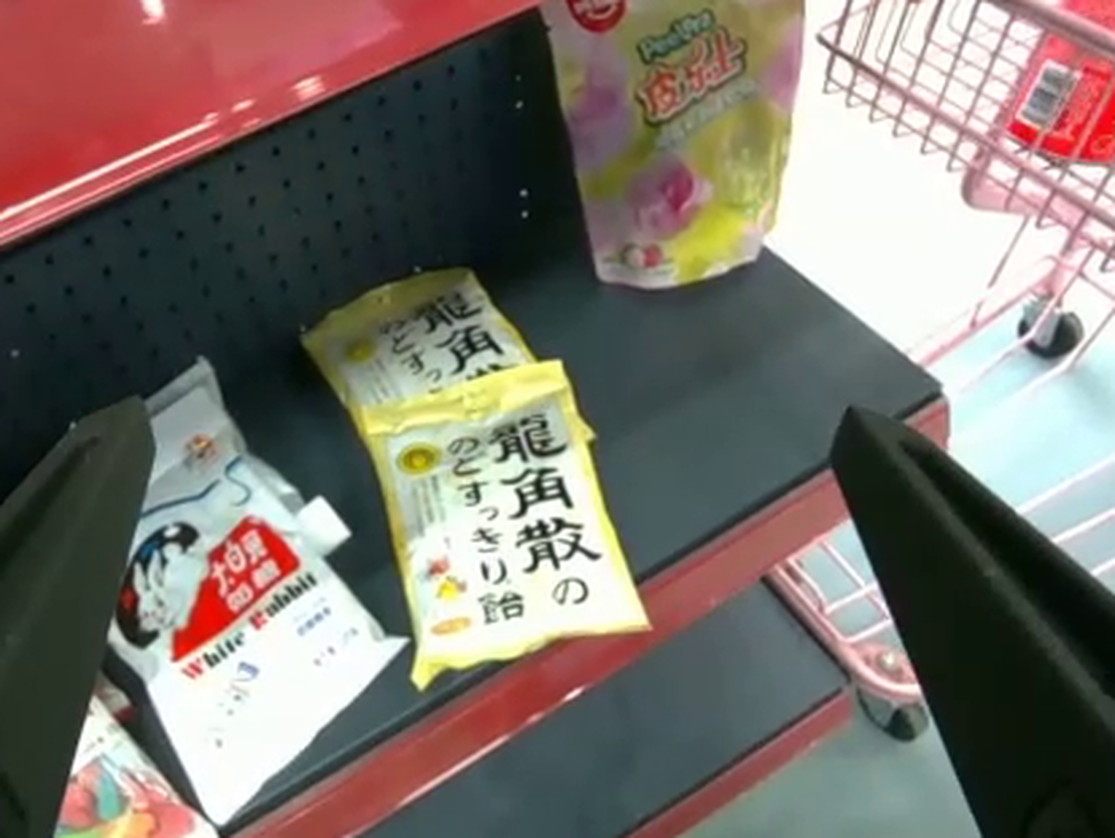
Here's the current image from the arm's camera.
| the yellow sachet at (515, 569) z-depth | 0.497m. |
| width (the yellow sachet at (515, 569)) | 0.122m. |
